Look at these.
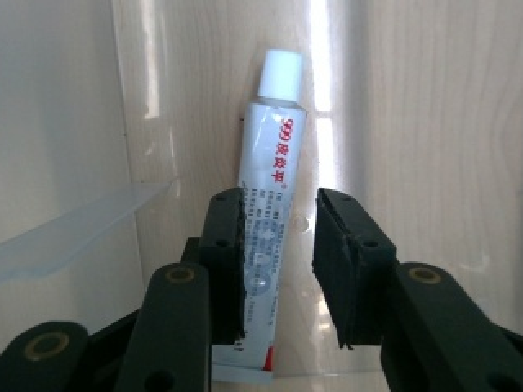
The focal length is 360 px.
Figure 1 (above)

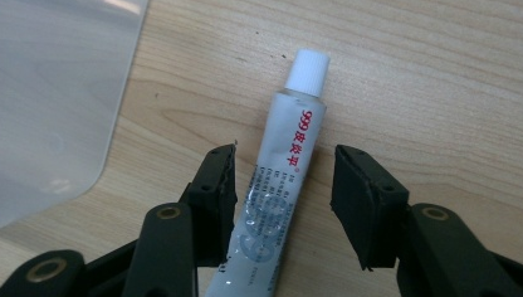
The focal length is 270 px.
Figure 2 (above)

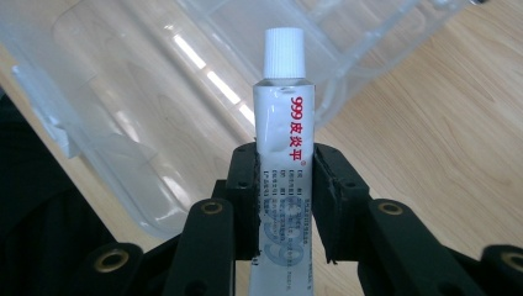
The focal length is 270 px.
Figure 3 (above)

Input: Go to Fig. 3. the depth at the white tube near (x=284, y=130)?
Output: 9.1 centimeters.
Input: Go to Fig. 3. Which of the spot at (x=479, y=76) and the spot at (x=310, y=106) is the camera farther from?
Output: The spot at (x=479, y=76).
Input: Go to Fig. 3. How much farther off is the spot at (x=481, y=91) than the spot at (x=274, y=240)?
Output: 21.1 centimeters.
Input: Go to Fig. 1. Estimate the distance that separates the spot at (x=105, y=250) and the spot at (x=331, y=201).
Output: 10.0 centimeters.
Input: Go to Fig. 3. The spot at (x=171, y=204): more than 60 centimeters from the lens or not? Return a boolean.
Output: False
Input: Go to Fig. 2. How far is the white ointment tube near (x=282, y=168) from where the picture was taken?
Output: 10.4 centimeters.
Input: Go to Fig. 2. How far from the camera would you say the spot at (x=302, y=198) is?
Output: 12.6 centimeters.
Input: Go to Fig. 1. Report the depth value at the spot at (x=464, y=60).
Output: 14.0 centimeters.
